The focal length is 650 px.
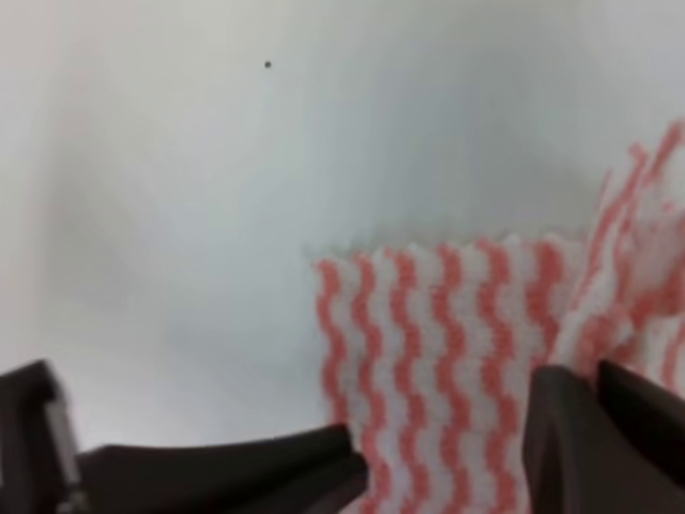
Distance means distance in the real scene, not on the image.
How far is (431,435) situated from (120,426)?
0.466 ft

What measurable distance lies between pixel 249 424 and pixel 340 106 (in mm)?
123

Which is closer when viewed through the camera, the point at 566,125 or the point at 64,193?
the point at 566,125

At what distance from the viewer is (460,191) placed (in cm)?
21.2

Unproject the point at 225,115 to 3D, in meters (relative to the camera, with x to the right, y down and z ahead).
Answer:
(-0.043, -0.065, 0.264)

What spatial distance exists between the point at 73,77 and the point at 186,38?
7.0 cm

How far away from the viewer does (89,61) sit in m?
0.307

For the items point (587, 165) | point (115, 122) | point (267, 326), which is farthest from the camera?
point (115, 122)

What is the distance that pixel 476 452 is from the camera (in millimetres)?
201

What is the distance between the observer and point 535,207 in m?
0.200

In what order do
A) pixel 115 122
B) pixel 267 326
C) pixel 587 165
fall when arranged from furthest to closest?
pixel 115 122
pixel 267 326
pixel 587 165

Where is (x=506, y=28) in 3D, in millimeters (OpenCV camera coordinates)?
(56, -79, 209)

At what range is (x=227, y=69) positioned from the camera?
0.870ft

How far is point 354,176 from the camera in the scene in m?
0.232

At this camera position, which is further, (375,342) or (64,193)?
(64,193)

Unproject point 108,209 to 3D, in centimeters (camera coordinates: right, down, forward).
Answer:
(-10.0, -3.0, 29.4)

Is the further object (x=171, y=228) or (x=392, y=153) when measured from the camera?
(x=171, y=228)

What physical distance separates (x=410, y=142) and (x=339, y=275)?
0.052 m

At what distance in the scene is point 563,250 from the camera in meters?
0.195

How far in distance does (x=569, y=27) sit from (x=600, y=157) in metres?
0.042

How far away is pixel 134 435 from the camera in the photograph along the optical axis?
0.903ft

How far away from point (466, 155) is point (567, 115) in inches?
1.28

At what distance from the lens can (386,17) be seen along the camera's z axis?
23.0 centimetres
